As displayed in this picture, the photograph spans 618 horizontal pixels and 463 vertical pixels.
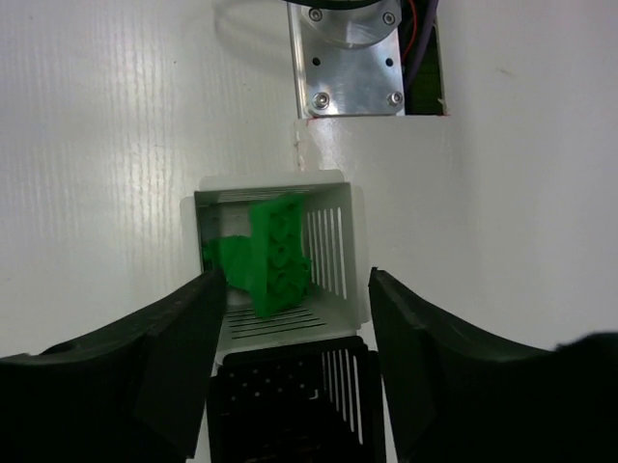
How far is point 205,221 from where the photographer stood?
0.866 ft

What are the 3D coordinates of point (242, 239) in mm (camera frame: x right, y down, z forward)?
(-43, 5, 231)

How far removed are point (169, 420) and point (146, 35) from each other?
256 millimetres

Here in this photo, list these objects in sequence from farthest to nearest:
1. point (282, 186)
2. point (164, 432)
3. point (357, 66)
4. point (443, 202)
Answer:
point (443, 202)
point (357, 66)
point (282, 186)
point (164, 432)

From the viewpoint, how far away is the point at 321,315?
0.703 ft

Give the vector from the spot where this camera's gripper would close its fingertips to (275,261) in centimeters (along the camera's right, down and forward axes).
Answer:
(-1.3, -0.2, 5.6)

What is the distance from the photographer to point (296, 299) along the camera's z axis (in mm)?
223

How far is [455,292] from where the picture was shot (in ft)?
1.036

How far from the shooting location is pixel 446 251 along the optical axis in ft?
1.029

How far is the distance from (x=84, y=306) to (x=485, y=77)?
35.9 centimetres

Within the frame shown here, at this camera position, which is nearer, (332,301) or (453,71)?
(332,301)

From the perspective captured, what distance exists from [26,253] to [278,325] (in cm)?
17.1

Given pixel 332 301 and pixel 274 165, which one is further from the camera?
pixel 274 165

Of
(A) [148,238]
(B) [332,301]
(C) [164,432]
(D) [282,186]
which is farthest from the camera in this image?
(A) [148,238]

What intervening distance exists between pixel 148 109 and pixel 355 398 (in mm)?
229

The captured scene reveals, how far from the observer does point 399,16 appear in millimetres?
280

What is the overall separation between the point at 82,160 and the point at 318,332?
191 mm

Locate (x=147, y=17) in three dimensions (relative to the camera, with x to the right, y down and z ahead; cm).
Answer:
(-11.4, -14.7, 25.7)

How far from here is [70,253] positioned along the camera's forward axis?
0.245 meters

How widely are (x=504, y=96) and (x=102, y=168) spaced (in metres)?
0.328

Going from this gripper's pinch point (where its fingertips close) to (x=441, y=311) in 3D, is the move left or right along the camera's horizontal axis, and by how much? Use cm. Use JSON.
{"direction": "right", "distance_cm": 4.1}

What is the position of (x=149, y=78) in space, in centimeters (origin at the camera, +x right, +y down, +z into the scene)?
(-11.2, -10.5, 25.8)

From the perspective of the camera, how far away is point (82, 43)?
9.71 inches

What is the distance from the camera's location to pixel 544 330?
34.1 cm

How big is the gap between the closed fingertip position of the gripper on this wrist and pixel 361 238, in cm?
5.1

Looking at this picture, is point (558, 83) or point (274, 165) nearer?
point (274, 165)

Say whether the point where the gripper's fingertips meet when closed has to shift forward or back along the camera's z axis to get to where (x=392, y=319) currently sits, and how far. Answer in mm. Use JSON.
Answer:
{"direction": "back", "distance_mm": 38}
